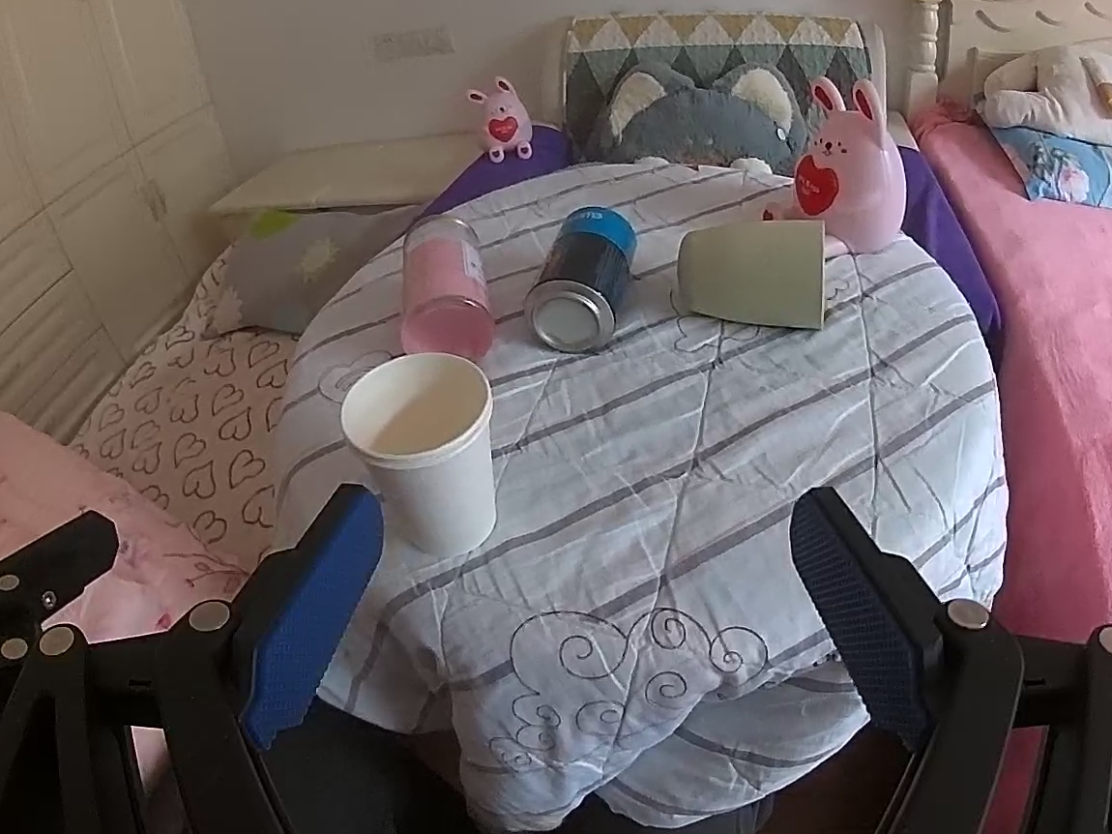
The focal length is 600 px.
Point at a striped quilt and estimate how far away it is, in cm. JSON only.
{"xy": [692, 449], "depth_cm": 33.4}
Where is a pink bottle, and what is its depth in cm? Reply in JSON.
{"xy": [446, 284], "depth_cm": 39.5}
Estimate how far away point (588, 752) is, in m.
0.27
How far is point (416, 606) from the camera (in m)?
0.28
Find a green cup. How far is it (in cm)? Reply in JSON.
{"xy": [752, 275], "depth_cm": 38.5}
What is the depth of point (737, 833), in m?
0.30
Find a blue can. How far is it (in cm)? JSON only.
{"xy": [581, 280], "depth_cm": 38.9}
